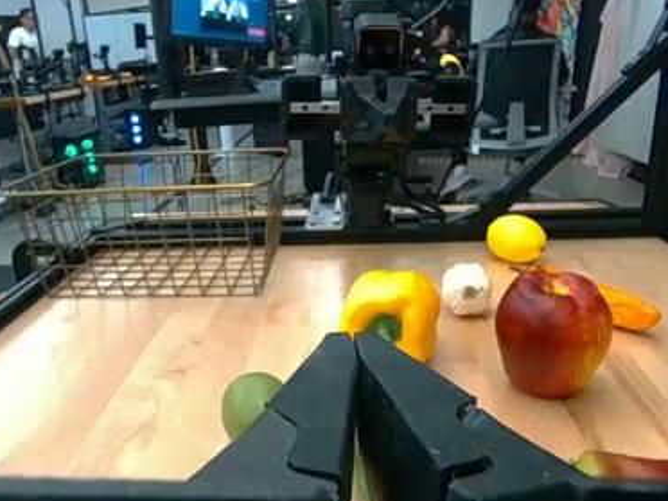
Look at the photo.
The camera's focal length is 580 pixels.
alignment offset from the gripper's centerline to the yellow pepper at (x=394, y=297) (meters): 0.057 right and 0.111 down
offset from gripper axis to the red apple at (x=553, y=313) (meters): 0.153 right and 0.100 down
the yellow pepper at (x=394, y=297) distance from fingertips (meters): 0.325
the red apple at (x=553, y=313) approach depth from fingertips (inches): 9.7
